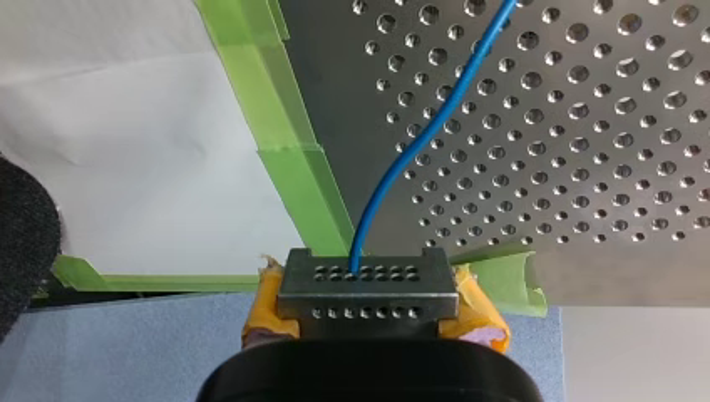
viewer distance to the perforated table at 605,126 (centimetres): 24.9
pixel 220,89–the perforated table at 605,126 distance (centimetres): 20.5
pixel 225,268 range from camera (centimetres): 42.7
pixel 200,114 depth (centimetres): 30.5
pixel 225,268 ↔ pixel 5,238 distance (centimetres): 17.0
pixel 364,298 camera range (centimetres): 11.2
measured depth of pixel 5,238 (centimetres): 39.9
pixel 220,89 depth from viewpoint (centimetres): 28.7
